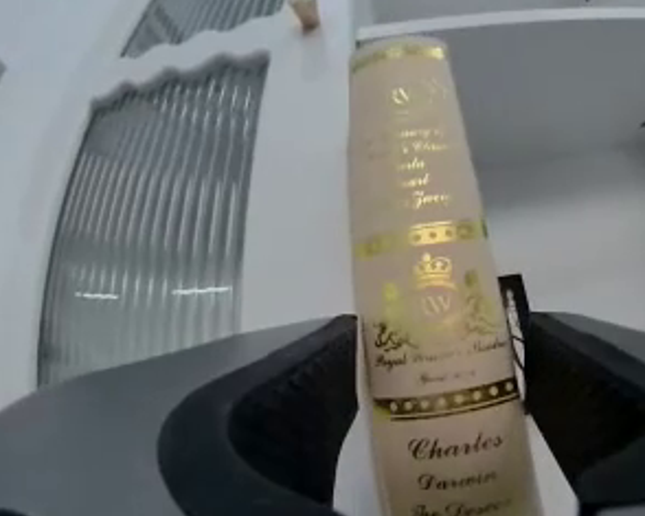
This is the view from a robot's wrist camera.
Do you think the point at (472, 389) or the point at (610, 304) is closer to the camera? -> the point at (472, 389)
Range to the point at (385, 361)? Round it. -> 10 cm
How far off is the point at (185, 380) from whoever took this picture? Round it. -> 7 cm
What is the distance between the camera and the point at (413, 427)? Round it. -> 9 cm
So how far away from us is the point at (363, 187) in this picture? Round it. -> 11 cm
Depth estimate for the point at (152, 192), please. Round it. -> 23 cm
